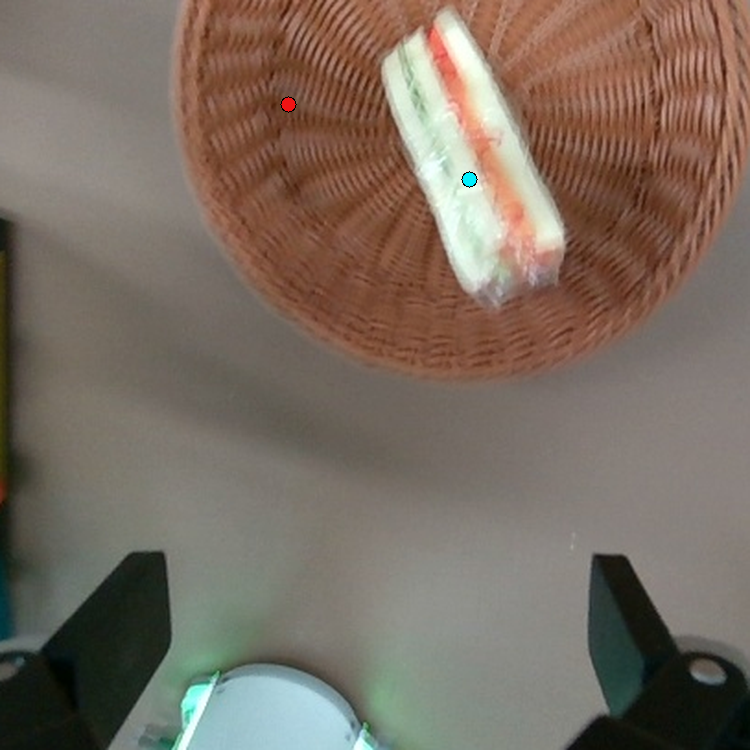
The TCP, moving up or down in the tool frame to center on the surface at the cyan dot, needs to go 9 centimetres up.
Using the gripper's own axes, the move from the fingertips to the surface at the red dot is 7 centimetres left, 14 centimetres up and 27 centimetres forward.
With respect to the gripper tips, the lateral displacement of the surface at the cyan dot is 3 centimetres right.
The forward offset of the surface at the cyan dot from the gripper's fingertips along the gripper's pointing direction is 18 centimetres.
